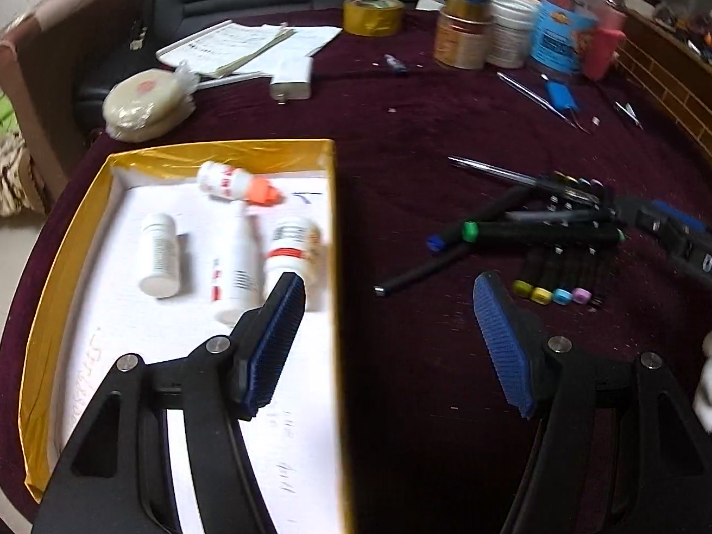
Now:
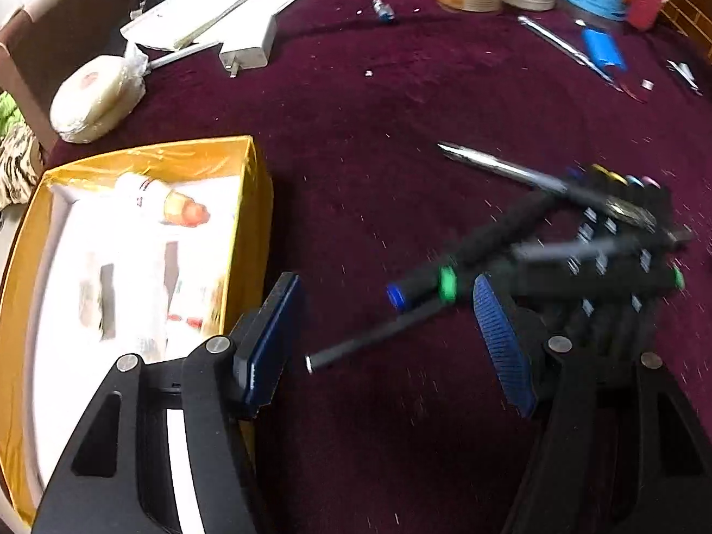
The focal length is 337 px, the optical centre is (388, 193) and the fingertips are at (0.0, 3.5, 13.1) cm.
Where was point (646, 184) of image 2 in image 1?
[593, 183]
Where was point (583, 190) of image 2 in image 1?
[548, 183]
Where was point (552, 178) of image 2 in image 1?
[527, 177]
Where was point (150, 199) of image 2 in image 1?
[236, 182]
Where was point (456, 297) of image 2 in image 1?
[477, 237]
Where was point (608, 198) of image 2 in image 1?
[565, 187]
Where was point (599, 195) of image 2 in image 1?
[559, 185]
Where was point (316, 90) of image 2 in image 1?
[355, 119]
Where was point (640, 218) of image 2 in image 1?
[588, 199]
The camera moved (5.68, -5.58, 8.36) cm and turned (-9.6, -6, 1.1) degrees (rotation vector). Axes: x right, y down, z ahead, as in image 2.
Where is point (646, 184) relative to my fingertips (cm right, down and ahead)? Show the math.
Same point in image 1: (593, 183)
Lens distortion: large, but it has little effect on this depth
Corrected for the turn = (593, 183) rotated by (9.6, 6, -1.1) degrees = (649, 118)
Disparity in y = 118 - 184 = -66 px
Pixels from centre = 118 - 193 = -75 px
Depth = (focal length * move down - pixels from centre * move ahead) / disparity = (337 * (-5.58) - (-75) * 8.36) / (-66) = (-1880.46 - (-627)) / (-66) = -1253.46 / (-66) = 19.0 cm
Right of the camera: about 18.6 cm
Down from the camera: about -0.6 cm
From the fingertips = (right, down, depth) - fingertips = (18.6, -0.6, 19.0) - (0.0, 3.5, 13.1) = (18.6, -4.1, 5.9) cm
Between the fingers? no
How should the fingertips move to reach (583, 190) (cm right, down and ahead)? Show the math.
Same point in image 1: (548, 183)
Lens distortion: large, but it has little effect on this depth
Corrected for the turn = (548, 183) rotated by (9.6, 6, -1.1) degrees = (597, 120)
Disparity in y = 120 - 190 = -70 px
Pixels from centre = 120 - 193 = -73 px
Depth = (focal length * move down - pixels from centre * move ahead) / disparity = (337 * (-5.58) - (-73) * 8.36) / (-70) = (-1880.46 - (-610.28)) / (-70) = -1270.18 / (-70) = 18.1 cm
Right of the camera: about 11.9 cm
Down from the camera: about -0.2 cm
From the fingertips = (right, down, depth) - fingertips = (11.9, -0.2, 18.1) - (0.0, 3.5, 13.1) = (11.9, -3.7, 5.0) cm
Between the fingers? no
